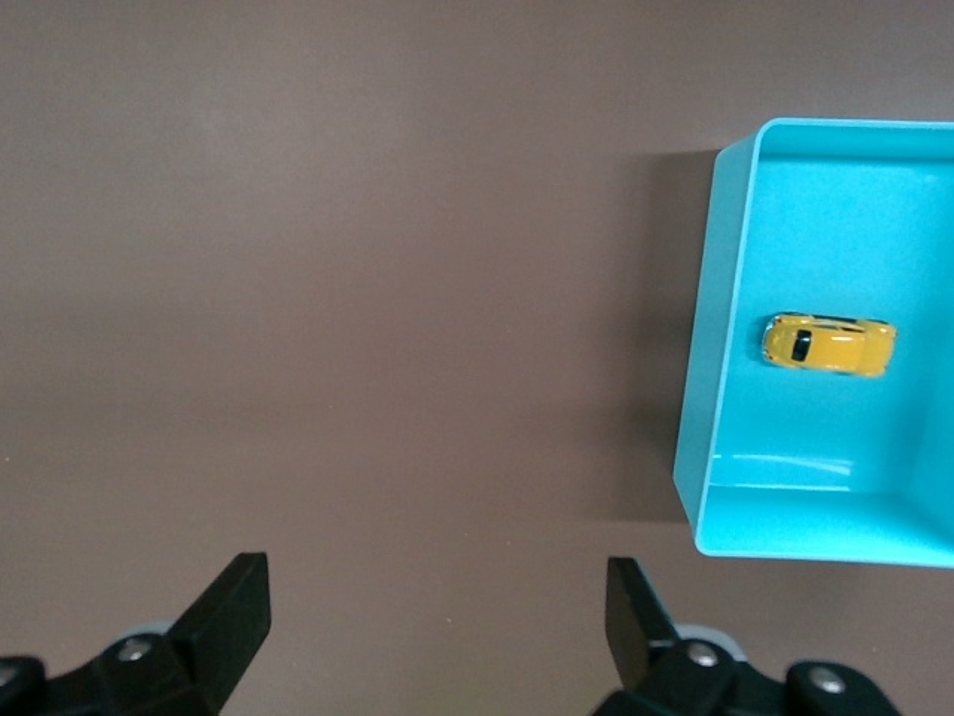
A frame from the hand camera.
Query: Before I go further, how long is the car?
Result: 10.1 cm
